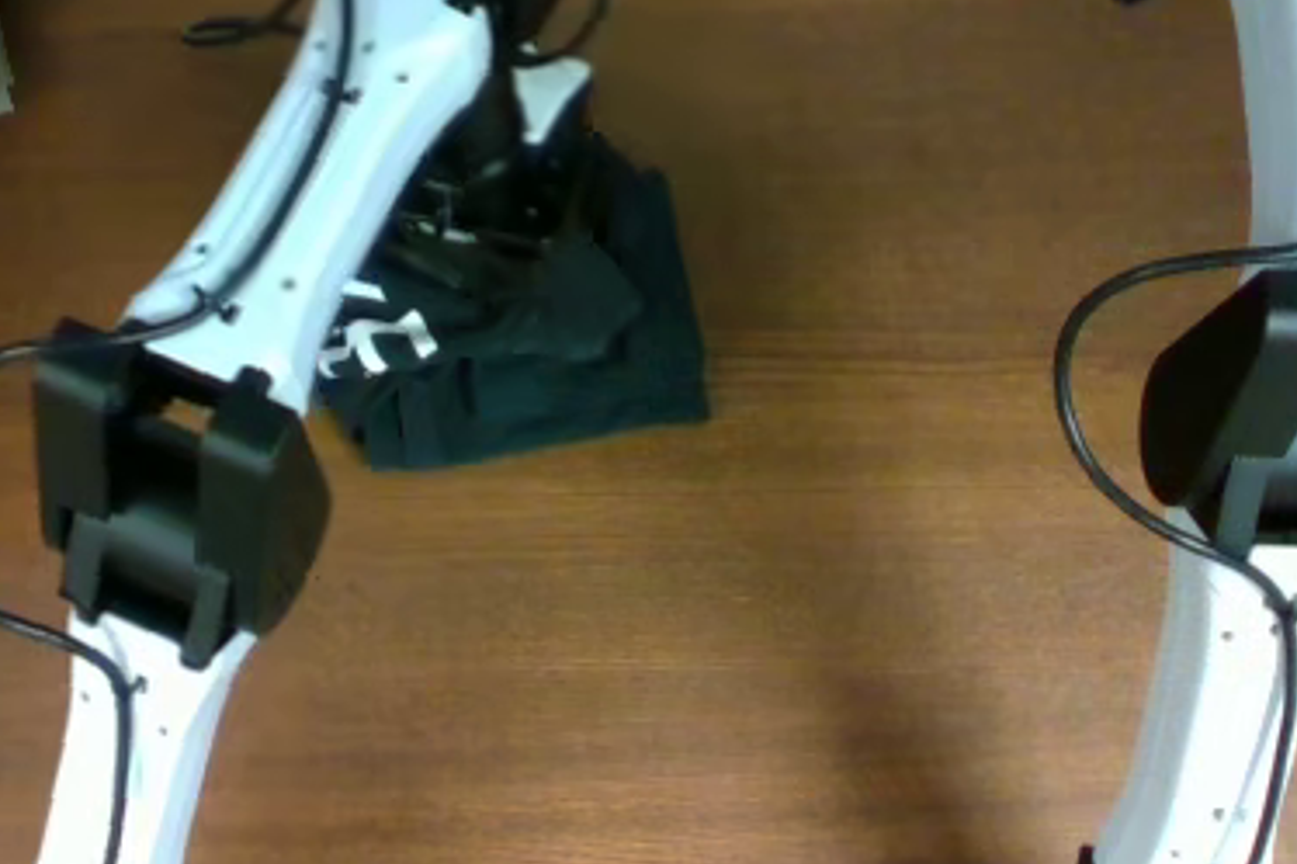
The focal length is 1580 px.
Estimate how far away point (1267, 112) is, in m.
0.60
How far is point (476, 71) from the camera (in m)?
0.62
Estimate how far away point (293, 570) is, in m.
0.59
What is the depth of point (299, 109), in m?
0.57
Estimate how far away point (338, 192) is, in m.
0.56
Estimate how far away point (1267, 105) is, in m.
0.60
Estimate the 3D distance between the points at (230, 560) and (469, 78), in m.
0.21
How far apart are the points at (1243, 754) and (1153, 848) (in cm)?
6.0
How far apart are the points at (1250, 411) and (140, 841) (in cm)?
45.1
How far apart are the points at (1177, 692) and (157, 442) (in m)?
0.42
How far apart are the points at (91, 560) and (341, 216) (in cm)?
15.8
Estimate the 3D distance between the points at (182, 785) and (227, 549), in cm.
14.4
